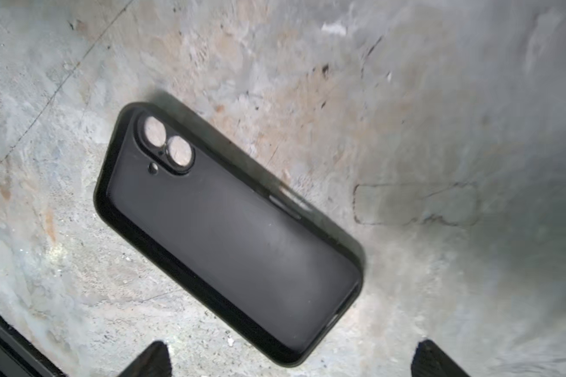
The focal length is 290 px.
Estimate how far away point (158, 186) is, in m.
0.166
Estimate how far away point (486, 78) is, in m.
0.120
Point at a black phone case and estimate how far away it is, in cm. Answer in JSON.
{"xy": [232, 239], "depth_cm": 16.2}
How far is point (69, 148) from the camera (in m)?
0.180
